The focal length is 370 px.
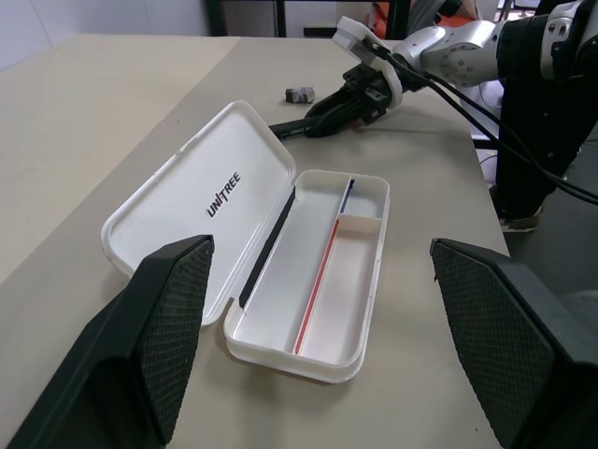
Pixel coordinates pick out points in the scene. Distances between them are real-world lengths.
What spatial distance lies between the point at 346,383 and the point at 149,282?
0.17 metres

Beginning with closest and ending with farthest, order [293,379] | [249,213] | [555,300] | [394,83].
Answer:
[555,300], [293,379], [249,213], [394,83]

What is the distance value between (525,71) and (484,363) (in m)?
0.40

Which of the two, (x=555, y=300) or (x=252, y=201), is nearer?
(x=555, y=300)

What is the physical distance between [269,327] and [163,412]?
17.4cm

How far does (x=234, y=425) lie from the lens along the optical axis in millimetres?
192

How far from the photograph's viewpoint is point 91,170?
1.290ft

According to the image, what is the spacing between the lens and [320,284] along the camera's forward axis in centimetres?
26.4

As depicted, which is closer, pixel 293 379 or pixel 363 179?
pixel 293 379

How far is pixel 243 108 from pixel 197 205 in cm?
11.3

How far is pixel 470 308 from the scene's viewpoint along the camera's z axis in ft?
0.27

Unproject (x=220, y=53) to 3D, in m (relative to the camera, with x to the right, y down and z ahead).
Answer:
(-0.141, -0.313, 0.668)

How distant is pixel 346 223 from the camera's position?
30.2 centimetres

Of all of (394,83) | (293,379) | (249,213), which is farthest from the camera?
(394,83)

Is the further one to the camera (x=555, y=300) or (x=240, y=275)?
(x=240, y=275)

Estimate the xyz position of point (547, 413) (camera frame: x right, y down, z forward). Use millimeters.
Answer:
(41, 31, 60)

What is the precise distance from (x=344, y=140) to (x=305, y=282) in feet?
0.70

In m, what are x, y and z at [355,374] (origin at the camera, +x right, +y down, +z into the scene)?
(0.033, 0.087, 0.213)

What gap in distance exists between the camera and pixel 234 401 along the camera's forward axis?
20.2 centimetres

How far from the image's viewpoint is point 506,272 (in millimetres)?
72

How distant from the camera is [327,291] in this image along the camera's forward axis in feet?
0.85

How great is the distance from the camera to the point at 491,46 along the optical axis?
1.227ft

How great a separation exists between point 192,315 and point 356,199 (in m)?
0.26
